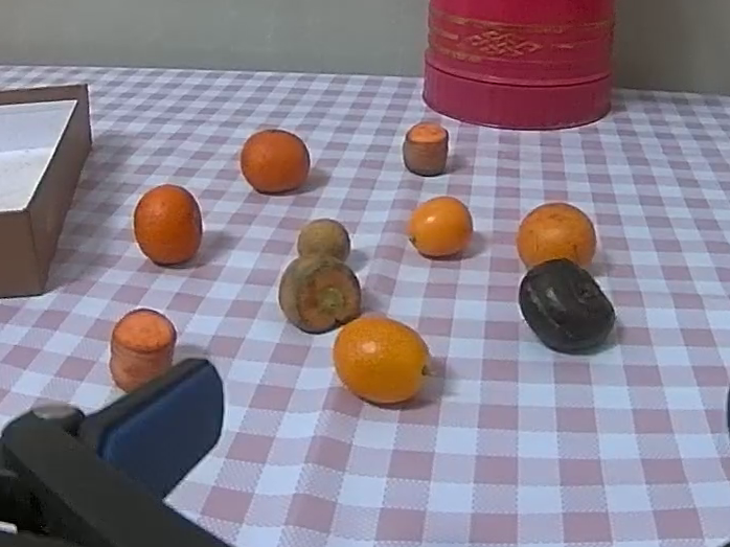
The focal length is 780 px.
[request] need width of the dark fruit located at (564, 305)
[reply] 34 millimeters
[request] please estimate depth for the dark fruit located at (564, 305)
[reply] 321 millimeters
